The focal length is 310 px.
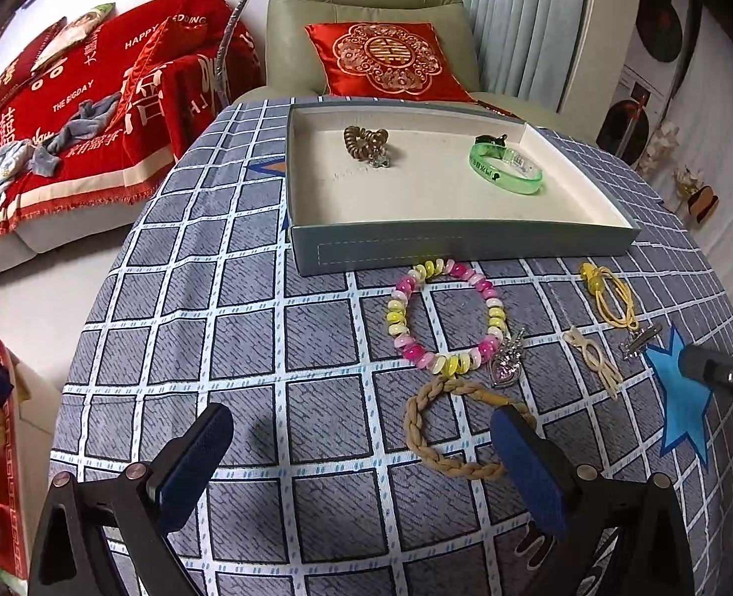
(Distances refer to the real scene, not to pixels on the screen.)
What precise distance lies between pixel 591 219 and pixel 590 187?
0.036 m

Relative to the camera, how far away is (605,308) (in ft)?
0.551

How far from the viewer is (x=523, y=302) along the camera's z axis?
17.0 cm

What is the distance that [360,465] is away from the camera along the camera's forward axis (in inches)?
4.39

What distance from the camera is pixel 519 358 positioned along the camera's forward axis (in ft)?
0.470

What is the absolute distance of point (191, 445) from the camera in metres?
0.073

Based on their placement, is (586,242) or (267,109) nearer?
(586,242)

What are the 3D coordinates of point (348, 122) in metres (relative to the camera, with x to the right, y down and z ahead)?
(-0.019, -0.187, 0.288)

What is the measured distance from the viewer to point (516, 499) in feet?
0.336

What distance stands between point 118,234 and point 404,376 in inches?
54.39

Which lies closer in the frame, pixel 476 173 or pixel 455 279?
pixel 455 279

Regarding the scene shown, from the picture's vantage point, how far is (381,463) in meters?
0.113

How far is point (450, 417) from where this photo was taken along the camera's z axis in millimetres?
126

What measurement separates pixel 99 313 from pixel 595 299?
340mm

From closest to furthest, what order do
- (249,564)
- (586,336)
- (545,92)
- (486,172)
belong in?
(249,564)
(586,336)
(486,172)
(545,92)

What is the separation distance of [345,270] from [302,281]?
0.98 inches

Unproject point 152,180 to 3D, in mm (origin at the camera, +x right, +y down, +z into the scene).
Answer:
(-572, -328, 640)

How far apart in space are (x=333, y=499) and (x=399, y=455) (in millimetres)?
33

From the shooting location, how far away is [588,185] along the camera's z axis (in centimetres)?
24.6

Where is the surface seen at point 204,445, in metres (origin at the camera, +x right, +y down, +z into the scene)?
(-0.051, 0.046, 0.080)

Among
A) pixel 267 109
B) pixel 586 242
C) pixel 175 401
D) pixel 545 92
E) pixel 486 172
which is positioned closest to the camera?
pixel 175 401

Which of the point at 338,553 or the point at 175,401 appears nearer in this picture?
the point at 338,553
